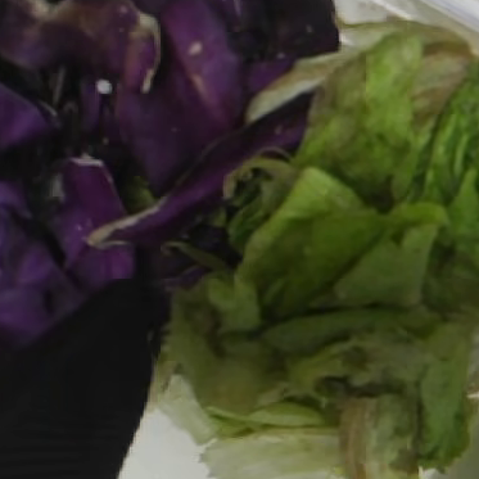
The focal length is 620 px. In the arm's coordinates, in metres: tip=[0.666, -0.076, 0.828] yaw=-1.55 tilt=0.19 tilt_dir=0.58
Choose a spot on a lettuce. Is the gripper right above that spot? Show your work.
Lettuce: at (402, 253)
Spot straight below the gripper: (330, 316)
Gap right in the picture ≈ 0.013 m
Gap up in the picture ≈ 0.016 m
Picture right, in the arm's axes = (cos(yaw), sin(yaw)) = (cos(-1.55), sin(-1.55)) = (0.021, -1.000)
Picture up, in the arm's axes = (-sin(yaw), cos(yaw)) = (1.000, 0.021)
Move = gap right × picture right + gap up × picture up = 0.013 × (0.021, -1.000) + 0.016 × (1.000, 0.021) = (0.016, -0.013) m
New position = tip + move = (0.666, -0.076) + (0.016, -0.013) = (0.682, -0.089) m
Distance to move = √(0.016² + (-0.013)²) = 0.021 m
Lined up (within 0.02 m)? 0.021 ≥ 0.02, so no
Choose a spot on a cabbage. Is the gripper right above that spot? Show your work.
Cabbage: at (69, 126)
Spot straight below the gripper: (330, 316)
Gap right in the picture ≈ -0.062 m
Gap up in the picture ≈ 0.033 m
Picture right, in the arm's axes = (cos(yaw), sin(yaw)) = (cos(-1.55), sin(-1.55)) = (0.021, -1.000)
Picture up, in the arm's axes = (-sin(yaw), cos(yaw)) = (1.000, 0.021)
Move = gap right × picture right + gap up × picture up = -0.062 × (0.021, -1.000) + 0.033 × (1.000, 0.021) = (0.032, 0.063) m
New position = tip + move = (0.666, -0.076) + (0.032, 0.063) = (0.698, -0.013) m
Distance to move = √(0.032² + 0.063²) = 0.071 m
Lined up (within 0.02 m)? 0.071 ≥ 0.02, so no
